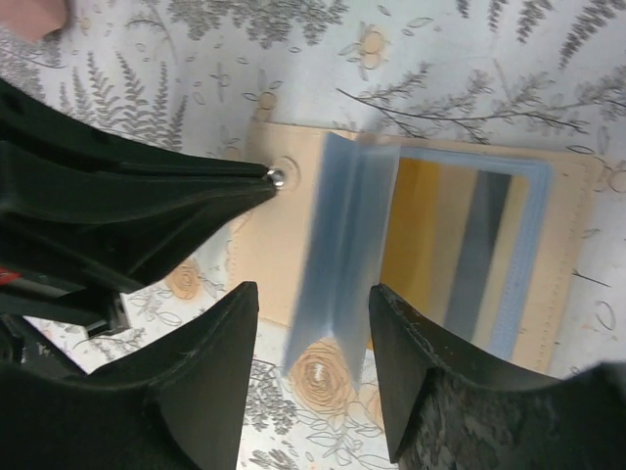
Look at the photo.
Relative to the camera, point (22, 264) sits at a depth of 126 mm.
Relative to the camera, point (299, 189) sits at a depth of 217 mm.
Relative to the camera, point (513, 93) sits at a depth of 166 mm.
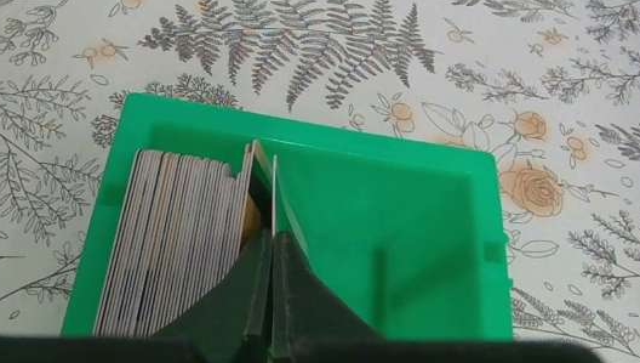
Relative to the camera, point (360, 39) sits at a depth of 288 mm.
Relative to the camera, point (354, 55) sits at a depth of 283 mm.
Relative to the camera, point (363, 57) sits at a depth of 283 mm.
